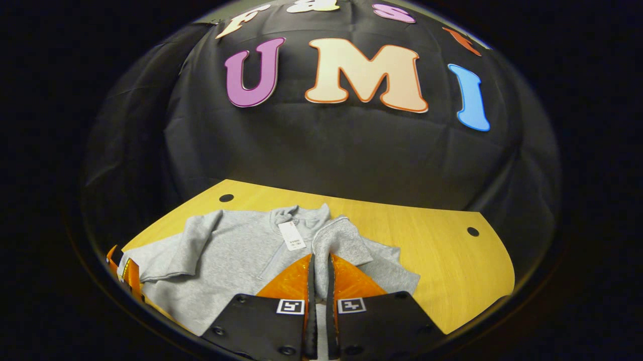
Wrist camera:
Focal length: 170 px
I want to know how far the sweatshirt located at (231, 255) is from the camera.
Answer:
Relative to the camera, the sweatshirt located at (231, 255) sits at a depth of 27.2 centimetres.
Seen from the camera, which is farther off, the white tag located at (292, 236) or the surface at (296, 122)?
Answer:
Out of the white tag located at (292, 236) and the surface at (296, 122), the one further from the camera is the surface at (296, 122).
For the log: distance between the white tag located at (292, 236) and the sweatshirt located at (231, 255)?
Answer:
In the real scene, the white tag located at (292, 236) and the sweatshirt located at (231, 255) are separated by 15.2 centimetres, point to point.
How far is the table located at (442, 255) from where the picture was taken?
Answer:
Measured from the camera, the table located at (442, 255) is 27.8 centimetres away.
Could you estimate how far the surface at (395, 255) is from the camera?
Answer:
The surface at (395, 255) appears at a camera distance of 29.2 centimetres.
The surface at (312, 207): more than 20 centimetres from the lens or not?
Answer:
yep
